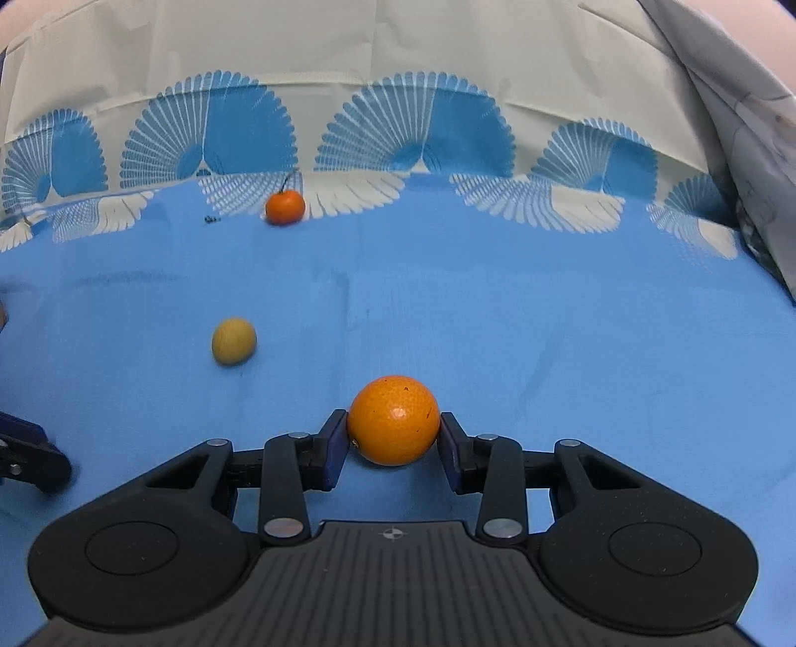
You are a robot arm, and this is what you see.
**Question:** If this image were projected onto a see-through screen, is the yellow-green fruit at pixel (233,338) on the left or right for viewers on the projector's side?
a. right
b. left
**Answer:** b

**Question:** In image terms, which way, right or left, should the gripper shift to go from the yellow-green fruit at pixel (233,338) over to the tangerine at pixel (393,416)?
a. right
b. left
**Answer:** a

